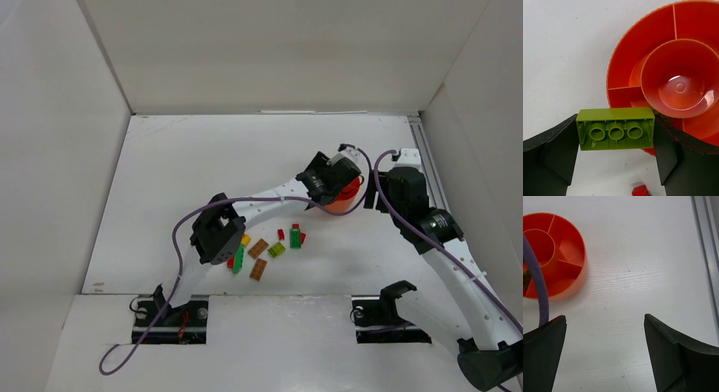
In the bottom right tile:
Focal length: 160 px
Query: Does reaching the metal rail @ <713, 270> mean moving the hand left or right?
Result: right
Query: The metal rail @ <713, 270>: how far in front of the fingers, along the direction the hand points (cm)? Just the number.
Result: 21.8
